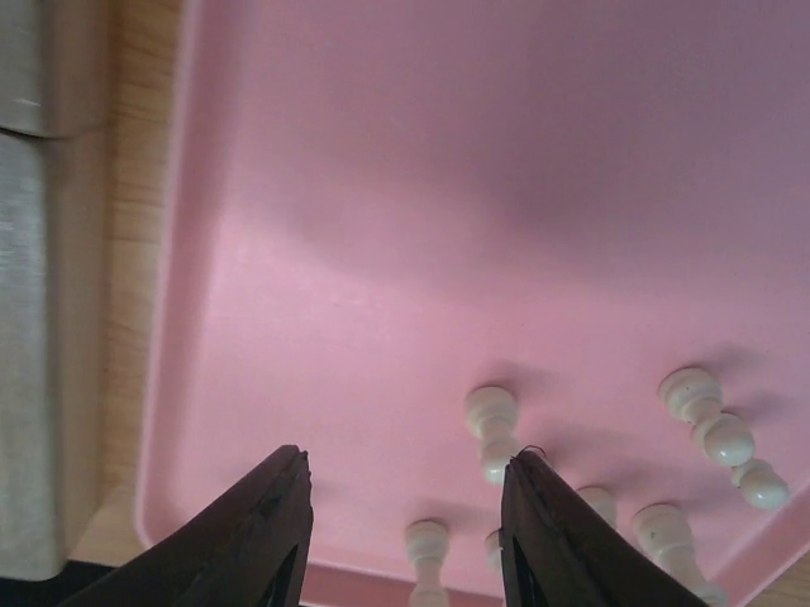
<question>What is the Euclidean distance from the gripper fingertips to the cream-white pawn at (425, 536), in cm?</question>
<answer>9.5</answer>
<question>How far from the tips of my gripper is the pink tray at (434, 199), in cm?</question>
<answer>6.3</answer>
